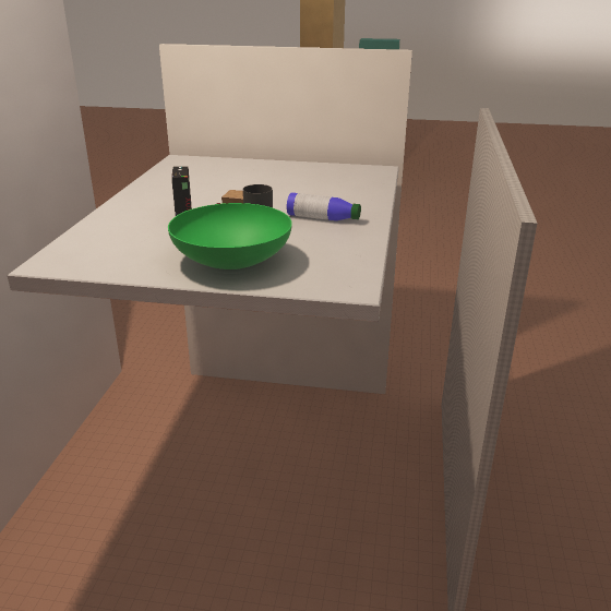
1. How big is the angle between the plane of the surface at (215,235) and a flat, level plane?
36 degrees.
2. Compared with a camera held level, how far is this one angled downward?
28 degrees.
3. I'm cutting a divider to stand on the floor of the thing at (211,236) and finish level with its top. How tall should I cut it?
0.060 m.
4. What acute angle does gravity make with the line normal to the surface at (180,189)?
90 degrees.
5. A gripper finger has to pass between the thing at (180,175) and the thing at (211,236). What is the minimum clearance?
0.080 m.
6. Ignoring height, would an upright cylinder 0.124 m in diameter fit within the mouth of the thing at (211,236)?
Yep.
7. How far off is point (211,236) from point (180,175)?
0.149 m.
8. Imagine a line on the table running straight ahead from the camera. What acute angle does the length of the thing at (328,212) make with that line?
71 degrees.
